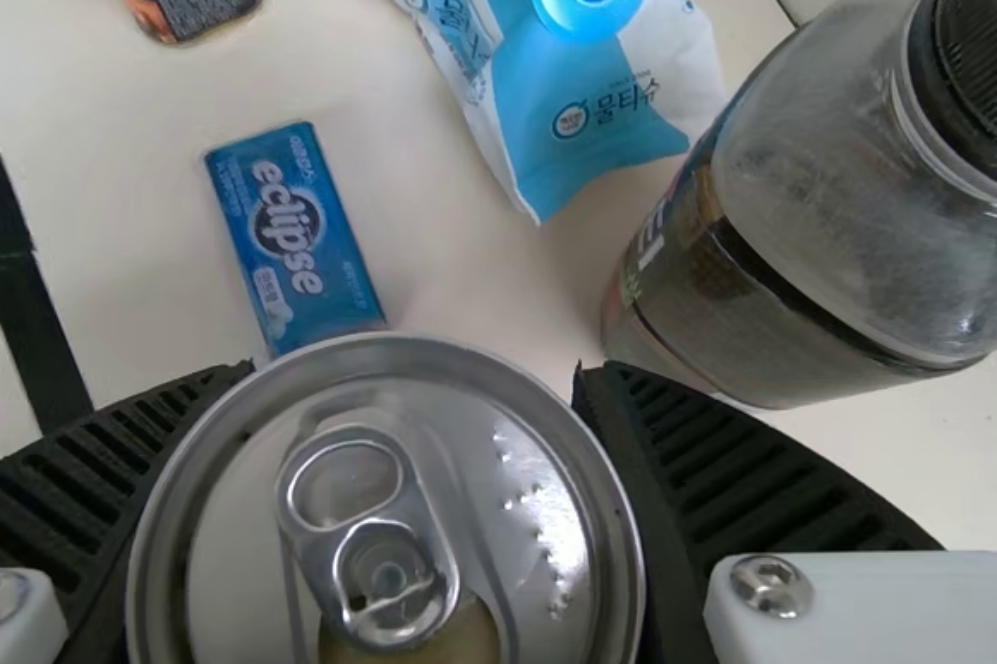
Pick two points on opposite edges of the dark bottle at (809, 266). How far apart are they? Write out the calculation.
Physical size ≈ 8.2 cm
Edges: (809, 23), (809, 404)
Apparent size = 404 − 23 = 381 px
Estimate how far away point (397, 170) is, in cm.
24.9
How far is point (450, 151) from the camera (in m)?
0.252
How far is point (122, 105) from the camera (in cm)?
25.0
